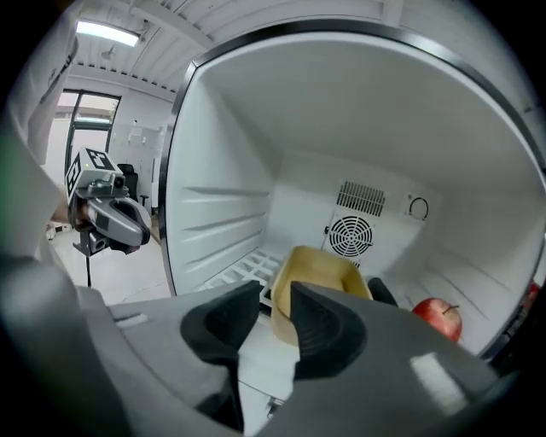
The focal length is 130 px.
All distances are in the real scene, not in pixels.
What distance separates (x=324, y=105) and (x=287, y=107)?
0.122 feet

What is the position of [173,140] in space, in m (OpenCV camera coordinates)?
(-0.084, -0.065, 0.082)

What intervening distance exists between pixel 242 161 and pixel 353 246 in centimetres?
24.4

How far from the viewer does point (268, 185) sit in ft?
0.81

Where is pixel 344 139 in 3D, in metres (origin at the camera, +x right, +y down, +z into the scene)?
(0.093, -0.104, 0.143)

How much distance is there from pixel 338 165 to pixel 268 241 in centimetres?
22.0

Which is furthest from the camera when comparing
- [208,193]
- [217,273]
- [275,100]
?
[217,273]

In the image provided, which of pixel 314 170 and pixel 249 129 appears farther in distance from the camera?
pixel 314 170

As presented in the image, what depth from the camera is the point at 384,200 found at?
194 mm

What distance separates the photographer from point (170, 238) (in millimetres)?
104

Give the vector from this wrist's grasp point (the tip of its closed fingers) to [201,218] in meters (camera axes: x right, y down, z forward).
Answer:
(-0.071, -0.052, 0.022)

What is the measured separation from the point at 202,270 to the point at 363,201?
0.929 feet

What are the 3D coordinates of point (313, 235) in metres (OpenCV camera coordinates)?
(0.081, 0.036, 0.257)

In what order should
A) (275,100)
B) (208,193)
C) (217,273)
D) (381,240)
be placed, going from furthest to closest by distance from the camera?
1. (381,240)
2. (217,273)
3. (208,193)
4. (275,100)

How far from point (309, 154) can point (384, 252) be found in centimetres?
24.3

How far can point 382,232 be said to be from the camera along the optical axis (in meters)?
0.20

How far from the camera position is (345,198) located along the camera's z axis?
8.76 inches

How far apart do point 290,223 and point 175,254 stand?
21.4cm

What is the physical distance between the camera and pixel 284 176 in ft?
0.85

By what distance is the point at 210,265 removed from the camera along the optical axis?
158 millimetres

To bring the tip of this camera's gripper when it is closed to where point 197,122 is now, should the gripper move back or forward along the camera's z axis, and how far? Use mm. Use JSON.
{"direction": "back", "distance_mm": 18}

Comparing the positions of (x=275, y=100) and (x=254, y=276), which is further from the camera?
(x=254, y=276)

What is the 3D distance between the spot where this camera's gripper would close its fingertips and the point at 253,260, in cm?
14.2

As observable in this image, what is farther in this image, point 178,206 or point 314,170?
point 314,170

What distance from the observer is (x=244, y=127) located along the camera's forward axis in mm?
138

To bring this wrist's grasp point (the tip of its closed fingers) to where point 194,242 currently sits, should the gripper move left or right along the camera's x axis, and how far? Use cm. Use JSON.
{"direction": "left", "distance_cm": 8.0}

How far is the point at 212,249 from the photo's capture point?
0.15 m
